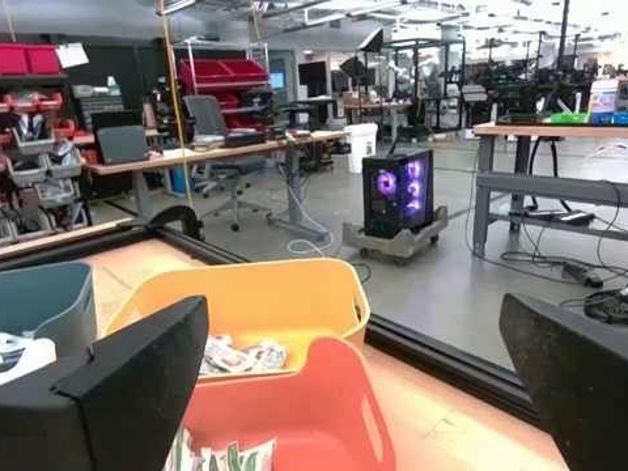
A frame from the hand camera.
From the camera, how far is the spot at pixel x=194, y=374 in feet? Digits only.
0.3
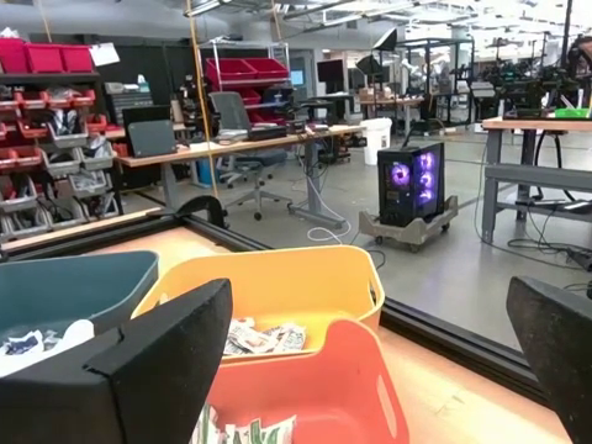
From the camera, how far is the spot at pixel x=45, y=333 in feet? Digits only.
1.4
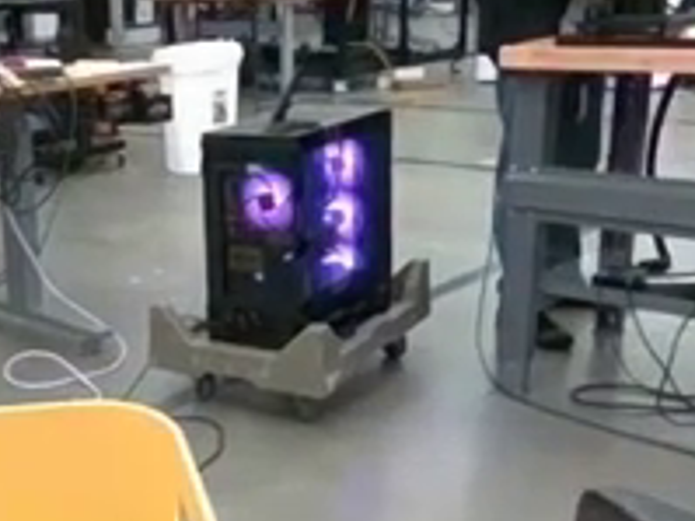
From the camera, how far is the spot at pixel x=591, y=484 in feet? Digits only.
6.8
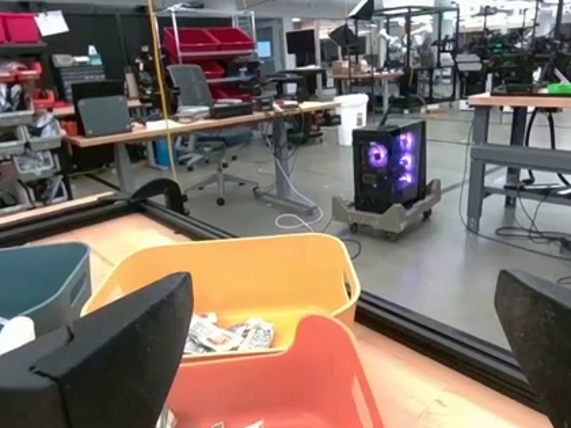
From the camera, how far is the spot at pixel x=338, y=262 in feet? Digits only.
1.4
